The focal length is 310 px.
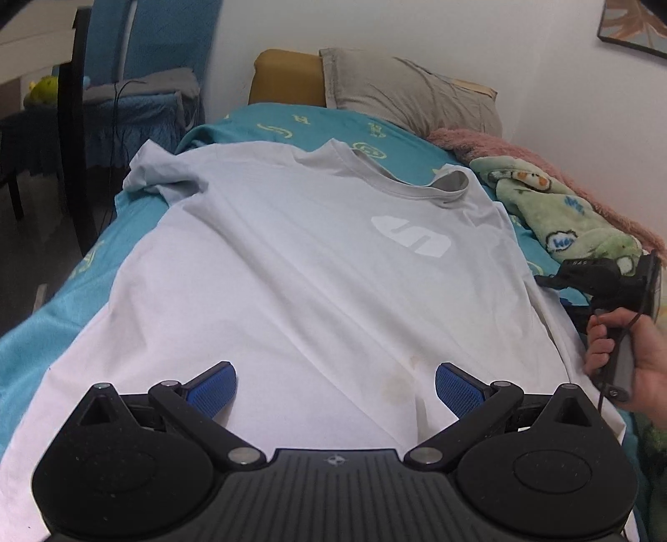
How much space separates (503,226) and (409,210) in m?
0.17

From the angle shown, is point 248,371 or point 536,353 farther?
point 536,353

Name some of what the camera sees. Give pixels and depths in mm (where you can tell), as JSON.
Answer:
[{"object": "faint yellowish stain", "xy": [399, 382], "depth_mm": 199}, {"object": "T-shirt", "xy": [291, 267], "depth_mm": 238}, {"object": "teal sheet", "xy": [50, 316]}, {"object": "grey pillow", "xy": [412, 91], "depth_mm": 832}, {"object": "white logo", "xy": [411, 235], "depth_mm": 354}, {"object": "green cartoon blanket", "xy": [559, 217], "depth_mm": 542}]

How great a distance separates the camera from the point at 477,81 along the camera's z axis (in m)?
0.96

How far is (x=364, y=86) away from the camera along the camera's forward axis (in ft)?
2.65

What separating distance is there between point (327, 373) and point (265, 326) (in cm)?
5.0

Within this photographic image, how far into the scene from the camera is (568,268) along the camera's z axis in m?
0.31

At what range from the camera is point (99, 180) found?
2.376 feet

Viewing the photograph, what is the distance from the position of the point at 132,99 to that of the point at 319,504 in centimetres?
97.3

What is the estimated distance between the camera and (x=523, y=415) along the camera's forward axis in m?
0.08

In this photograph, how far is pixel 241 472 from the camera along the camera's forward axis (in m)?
0.05

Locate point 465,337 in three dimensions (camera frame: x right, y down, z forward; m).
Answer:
(0.103, 0.038, 0.238)

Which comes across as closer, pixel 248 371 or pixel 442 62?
pixel 248 371

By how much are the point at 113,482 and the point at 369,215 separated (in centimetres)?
34.9

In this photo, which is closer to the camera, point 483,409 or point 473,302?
point 483,409

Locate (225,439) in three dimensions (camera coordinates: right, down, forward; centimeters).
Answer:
(-2.8, 3.6, 6.6)

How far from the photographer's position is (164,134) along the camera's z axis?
0.70 m

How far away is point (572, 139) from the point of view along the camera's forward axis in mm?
803
